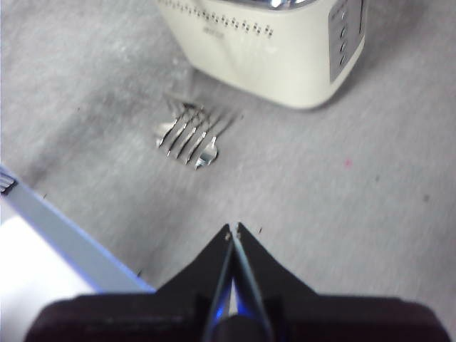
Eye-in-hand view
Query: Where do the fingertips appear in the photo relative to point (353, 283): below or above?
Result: above
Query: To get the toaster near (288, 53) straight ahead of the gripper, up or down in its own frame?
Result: up
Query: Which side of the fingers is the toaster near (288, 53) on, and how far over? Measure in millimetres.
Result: right by 56 mm
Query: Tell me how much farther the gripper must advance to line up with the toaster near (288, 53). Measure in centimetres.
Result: 24.6 cm
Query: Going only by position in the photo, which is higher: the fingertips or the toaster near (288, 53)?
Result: the toaster near (288, 53)
